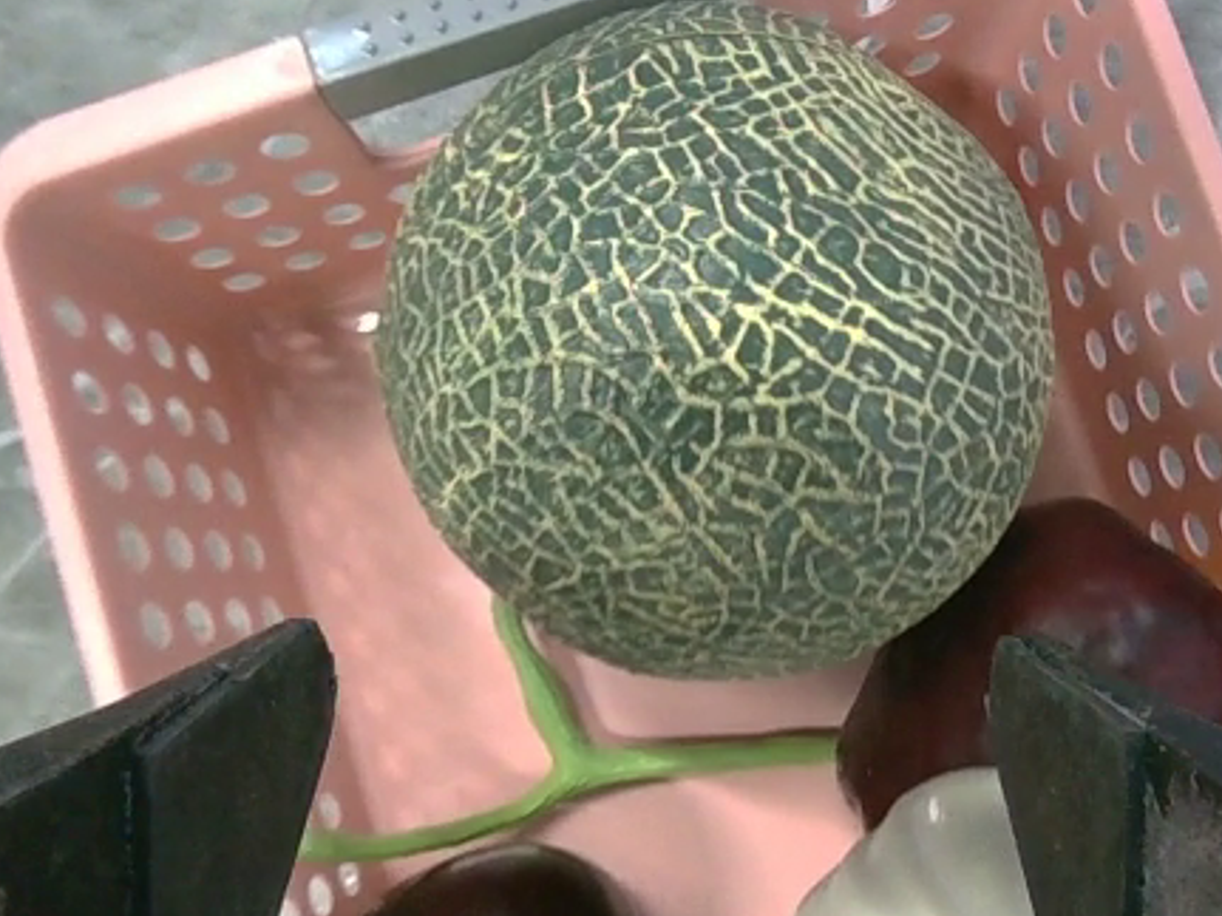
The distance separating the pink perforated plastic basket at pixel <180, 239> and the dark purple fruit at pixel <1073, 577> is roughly 181 mm.
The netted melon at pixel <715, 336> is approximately 108 mm in width.
